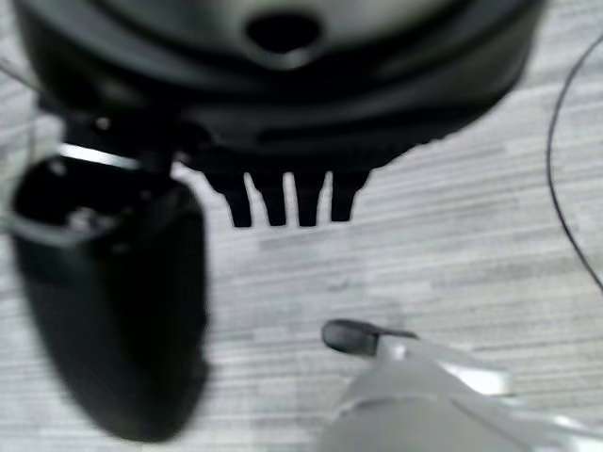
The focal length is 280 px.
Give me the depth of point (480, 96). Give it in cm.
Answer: The camera is 6.3cm from point (480, 96).
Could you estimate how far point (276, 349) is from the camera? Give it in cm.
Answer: 63.4cm or so.
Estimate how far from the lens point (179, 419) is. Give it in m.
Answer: 0.102m.
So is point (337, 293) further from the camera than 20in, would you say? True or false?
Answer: True.
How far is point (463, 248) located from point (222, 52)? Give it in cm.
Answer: I'd say 64.9cm.
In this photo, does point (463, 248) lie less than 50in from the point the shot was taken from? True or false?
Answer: True.
